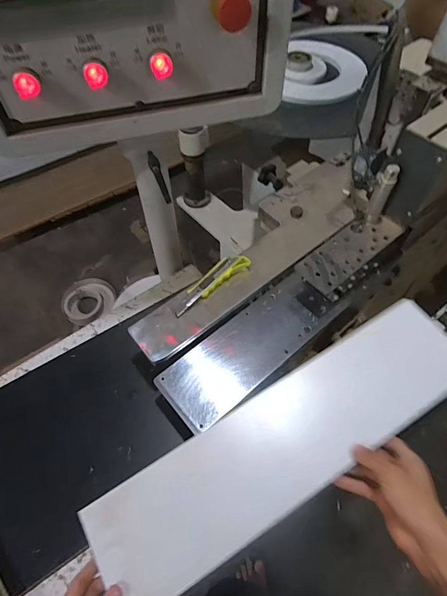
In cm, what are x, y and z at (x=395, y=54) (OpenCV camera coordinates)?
(26.8, -38.0, 57.0)

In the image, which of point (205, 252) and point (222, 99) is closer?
point (222, 99)

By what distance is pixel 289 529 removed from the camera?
3.878 ft

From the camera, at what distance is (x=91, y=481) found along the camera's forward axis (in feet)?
1.997

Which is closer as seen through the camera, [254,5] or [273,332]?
[254,5]

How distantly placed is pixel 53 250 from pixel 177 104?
1.817 metres

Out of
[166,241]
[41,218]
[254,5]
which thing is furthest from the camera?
[41,218]

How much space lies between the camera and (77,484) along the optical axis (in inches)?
23.78

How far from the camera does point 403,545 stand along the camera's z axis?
0.400m

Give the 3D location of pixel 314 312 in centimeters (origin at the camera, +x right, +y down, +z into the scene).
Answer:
(17.3, 2.8, 69.8)

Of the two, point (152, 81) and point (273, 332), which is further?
point (273, 332)

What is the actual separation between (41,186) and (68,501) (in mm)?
1530

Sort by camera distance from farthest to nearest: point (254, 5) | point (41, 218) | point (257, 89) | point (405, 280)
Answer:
point (41, 218) → point (405, 280) → point (257, 89) → point (254, 5)

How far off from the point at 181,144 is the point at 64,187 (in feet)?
3.060

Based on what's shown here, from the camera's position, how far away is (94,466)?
2.033ft

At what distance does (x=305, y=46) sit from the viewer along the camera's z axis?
3.827ft

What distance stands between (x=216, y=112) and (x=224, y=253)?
0.687 m

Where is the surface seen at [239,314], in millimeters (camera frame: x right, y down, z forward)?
(29, 30, 688)

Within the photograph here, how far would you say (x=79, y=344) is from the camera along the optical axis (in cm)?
75.2

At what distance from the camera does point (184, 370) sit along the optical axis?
0.635 m

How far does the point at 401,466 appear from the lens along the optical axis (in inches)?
17.65

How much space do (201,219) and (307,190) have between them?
50.1 centimetres

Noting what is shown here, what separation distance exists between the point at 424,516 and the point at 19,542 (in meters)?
0.572
